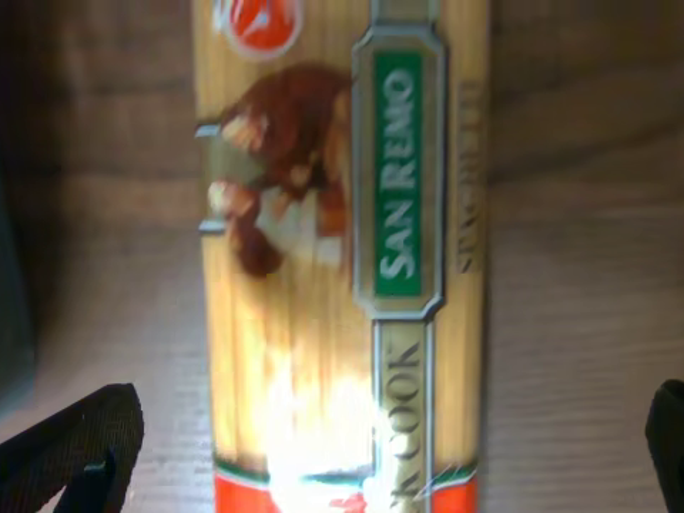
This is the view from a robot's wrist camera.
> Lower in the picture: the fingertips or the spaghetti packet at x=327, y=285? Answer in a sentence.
In the picture, the fingertips appear lower than the spaghetti packet at x=327, y=285.
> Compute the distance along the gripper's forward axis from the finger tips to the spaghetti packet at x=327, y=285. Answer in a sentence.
Moving straight along its axis, the tool tip reaches the level of the spaghetti packet at x=327, y=285 after 44 mm.
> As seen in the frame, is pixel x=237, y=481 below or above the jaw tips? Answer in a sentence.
Pixel x=237, y=481 appears below the jaw tips in the frame.
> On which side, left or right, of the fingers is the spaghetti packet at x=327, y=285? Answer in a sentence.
Relative to the end effector, the spaghetti packet at x=327, y=285 falls on the left.
